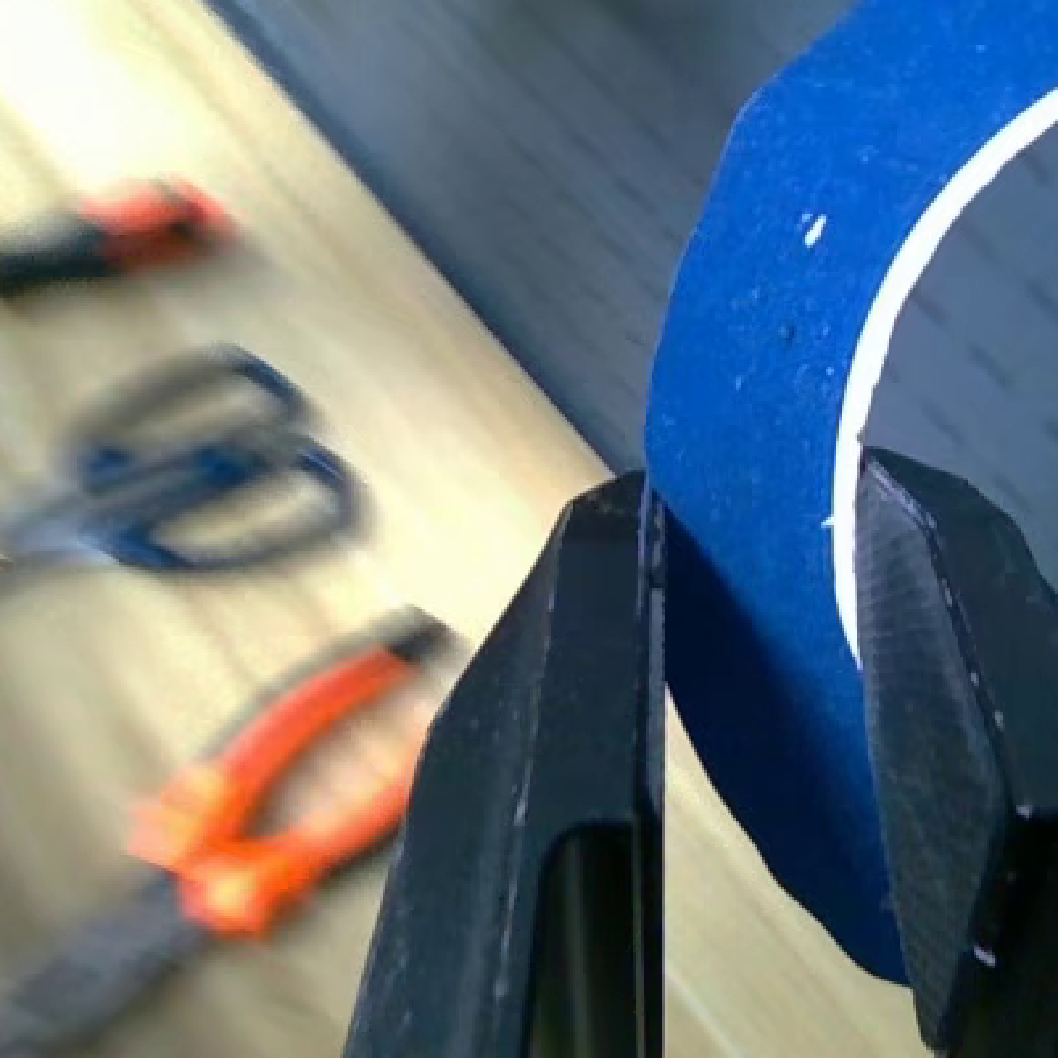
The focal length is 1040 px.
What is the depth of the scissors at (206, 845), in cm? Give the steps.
Real size ≈ 4.9 cm
Endpoints: (162, 792), (272, 924)
Size in the image = √((272 - 162)² + (924 - 792)²) = 172 px
Depth = focal length × real size / size in the image = 1040 × 4.9 / 172 = 29.6 cm
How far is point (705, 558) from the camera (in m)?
0.096
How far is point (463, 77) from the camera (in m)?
0.402
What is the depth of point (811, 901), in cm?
9.4
